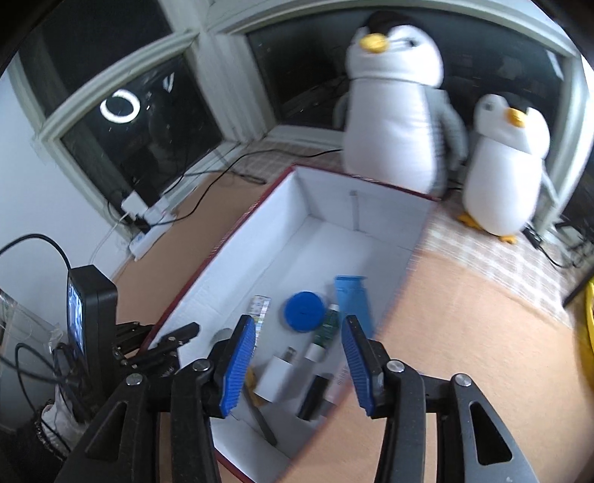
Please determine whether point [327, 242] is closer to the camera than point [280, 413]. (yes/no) no
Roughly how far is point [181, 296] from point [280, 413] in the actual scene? 17.0 cm
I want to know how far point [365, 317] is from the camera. 25.2 cm
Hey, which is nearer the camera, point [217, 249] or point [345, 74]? point [217, 249]
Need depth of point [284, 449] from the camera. 17.9 cm
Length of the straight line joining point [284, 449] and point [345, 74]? 106.3 cm
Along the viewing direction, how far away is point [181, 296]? 22.3 cm
